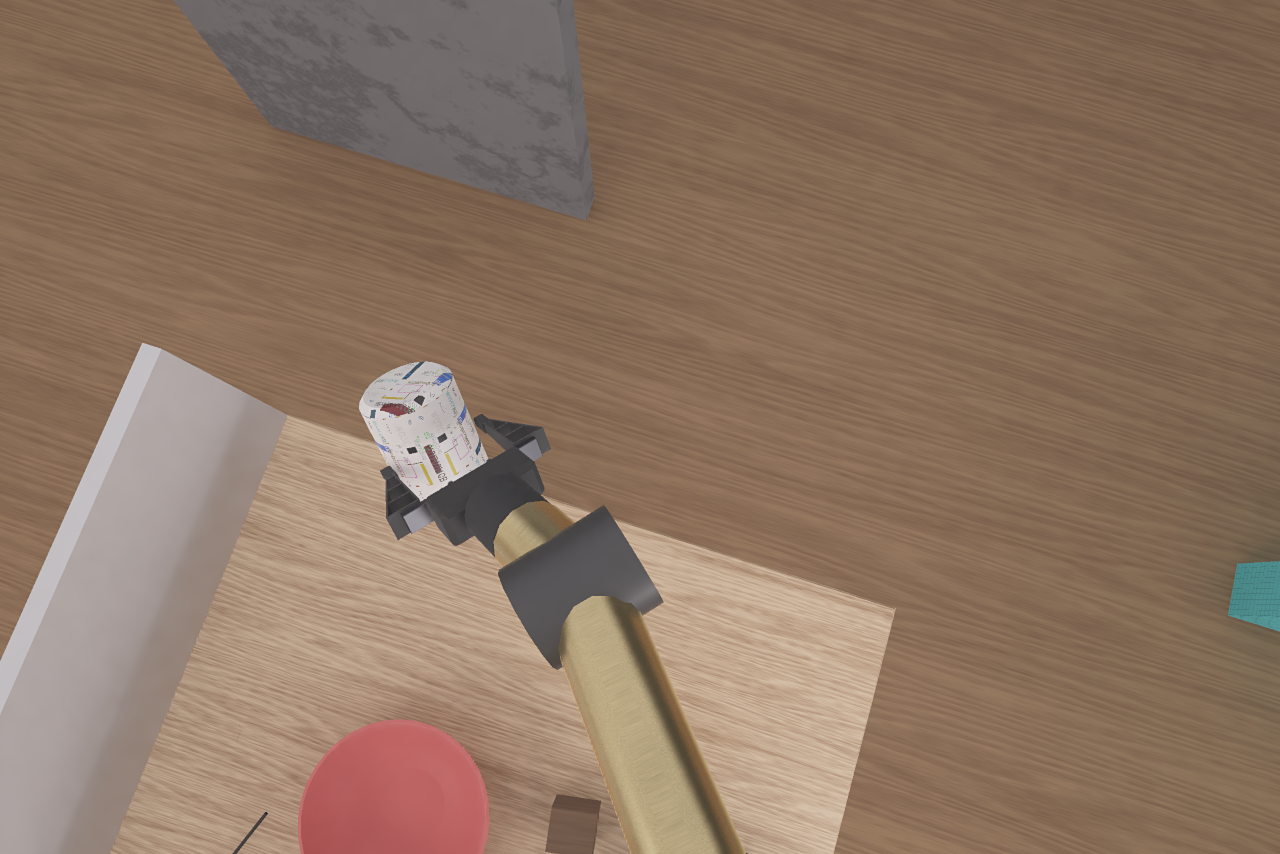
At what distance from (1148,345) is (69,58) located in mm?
2641

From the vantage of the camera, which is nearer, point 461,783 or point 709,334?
point 461,783

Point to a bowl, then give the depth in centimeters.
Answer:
(394, 795), 90.3 centimeters

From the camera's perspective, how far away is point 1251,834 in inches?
69.73

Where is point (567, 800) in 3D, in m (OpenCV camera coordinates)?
(-0.074, 0.381, 0.885)

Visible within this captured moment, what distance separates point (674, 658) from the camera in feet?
3.065

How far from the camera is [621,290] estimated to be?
78.50 inches

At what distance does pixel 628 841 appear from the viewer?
1.497 ft

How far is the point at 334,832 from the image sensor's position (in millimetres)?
878

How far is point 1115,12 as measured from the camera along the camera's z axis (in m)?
2.138

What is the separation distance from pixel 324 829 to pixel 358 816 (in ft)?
0.118

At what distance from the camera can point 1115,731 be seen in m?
1.809

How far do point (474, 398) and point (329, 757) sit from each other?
1.151 metres

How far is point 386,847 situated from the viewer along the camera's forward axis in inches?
35.11

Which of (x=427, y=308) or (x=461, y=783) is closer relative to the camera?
(x=461, y=783)

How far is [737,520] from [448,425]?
1.256 m

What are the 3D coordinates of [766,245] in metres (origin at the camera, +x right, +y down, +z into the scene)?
(0.294, -0.422, 2.016)

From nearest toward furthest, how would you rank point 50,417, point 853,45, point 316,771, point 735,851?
1. point 735,851
2. point 316,771
3. point 50,417
4. point 853,45
